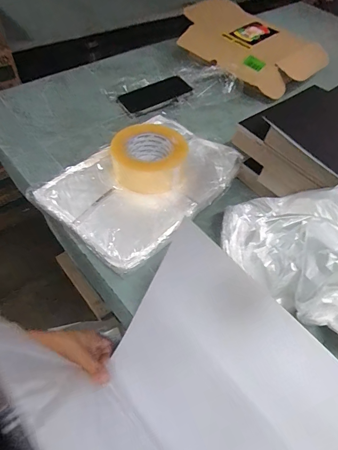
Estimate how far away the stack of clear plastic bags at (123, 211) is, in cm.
55.2
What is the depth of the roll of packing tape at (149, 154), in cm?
54.5
